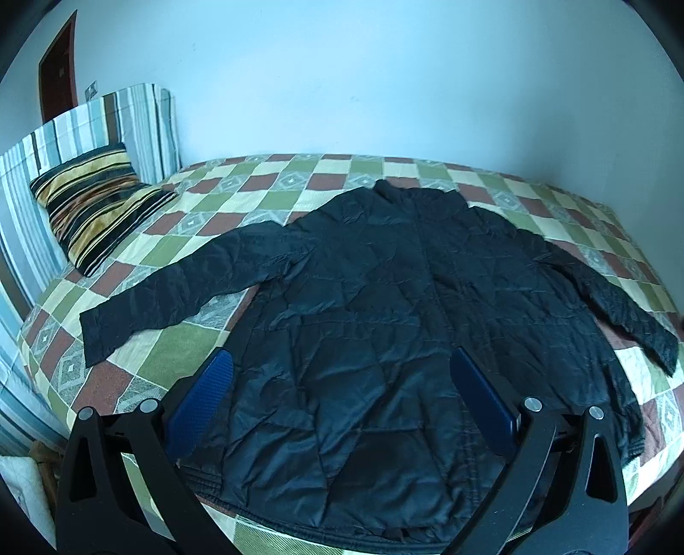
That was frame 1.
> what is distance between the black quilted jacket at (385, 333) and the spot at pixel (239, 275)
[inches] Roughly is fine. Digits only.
9
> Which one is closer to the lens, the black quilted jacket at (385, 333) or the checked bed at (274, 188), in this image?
black quilted jacket
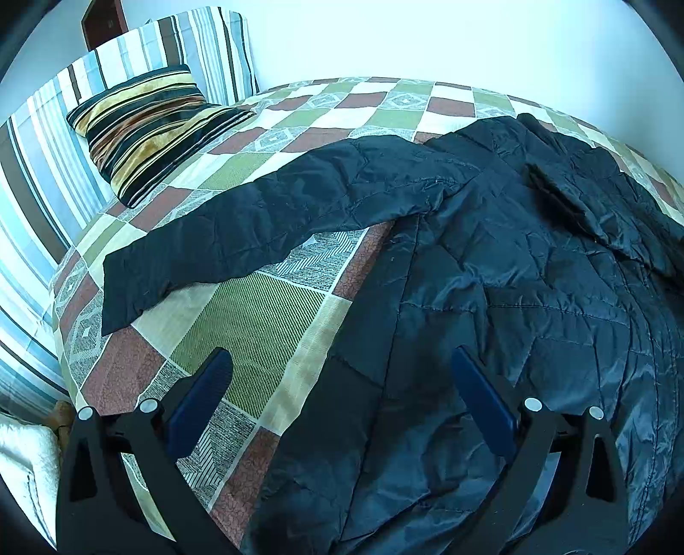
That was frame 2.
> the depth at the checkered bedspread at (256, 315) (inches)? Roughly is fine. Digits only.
8
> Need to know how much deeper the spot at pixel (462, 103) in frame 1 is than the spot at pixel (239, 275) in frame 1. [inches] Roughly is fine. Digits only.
11
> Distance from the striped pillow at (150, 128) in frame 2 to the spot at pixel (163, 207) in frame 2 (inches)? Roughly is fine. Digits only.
11
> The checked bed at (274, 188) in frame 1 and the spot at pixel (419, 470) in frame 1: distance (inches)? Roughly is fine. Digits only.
26
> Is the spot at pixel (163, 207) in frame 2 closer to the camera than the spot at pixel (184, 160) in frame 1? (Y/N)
Y.
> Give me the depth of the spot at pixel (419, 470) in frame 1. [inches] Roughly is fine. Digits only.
6
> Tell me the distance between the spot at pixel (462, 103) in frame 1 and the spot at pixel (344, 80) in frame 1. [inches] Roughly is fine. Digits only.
15
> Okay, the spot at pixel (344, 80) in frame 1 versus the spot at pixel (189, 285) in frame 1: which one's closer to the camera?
spot at pixel (189, 285) in frame 1
